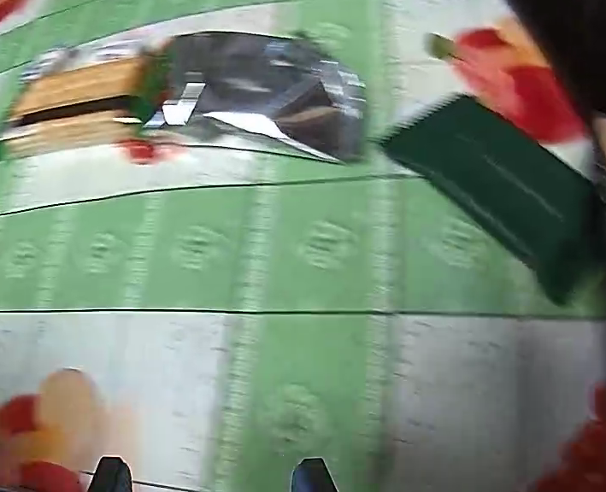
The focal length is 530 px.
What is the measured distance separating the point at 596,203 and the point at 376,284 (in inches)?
3.68

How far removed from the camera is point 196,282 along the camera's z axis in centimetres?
20.8

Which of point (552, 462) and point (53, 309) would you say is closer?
point (552, 462)

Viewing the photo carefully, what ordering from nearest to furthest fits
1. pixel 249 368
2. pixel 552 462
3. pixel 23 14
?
pixel 552 462 < pixel 249 368 < pixel 23 14

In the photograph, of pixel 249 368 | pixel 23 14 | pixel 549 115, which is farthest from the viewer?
pixel 23 14

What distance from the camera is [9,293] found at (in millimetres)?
228

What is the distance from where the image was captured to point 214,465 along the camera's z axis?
0.17 meters

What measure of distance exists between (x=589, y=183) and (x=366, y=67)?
0.12m

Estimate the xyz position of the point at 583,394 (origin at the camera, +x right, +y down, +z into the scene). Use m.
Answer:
(0.098, 0.045, 0.157)

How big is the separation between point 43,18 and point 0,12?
0.09m

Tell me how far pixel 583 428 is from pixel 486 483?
0.04m

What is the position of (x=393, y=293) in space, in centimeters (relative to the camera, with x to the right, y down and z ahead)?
(3.3, 1.6, 18.9)

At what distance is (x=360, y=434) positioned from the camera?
0.17 metres

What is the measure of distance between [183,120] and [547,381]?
0.595 ft

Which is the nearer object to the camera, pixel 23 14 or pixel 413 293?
pixel 413 293

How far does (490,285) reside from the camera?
0.18 m

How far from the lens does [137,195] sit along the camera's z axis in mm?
237

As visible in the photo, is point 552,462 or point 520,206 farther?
point 520,206

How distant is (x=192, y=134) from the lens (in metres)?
0.23

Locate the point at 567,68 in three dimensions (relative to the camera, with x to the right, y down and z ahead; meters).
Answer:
(0.127, -0.087, 0.217)

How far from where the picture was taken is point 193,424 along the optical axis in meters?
0.18

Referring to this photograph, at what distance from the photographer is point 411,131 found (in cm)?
21.5

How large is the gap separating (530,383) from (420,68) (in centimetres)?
15.1
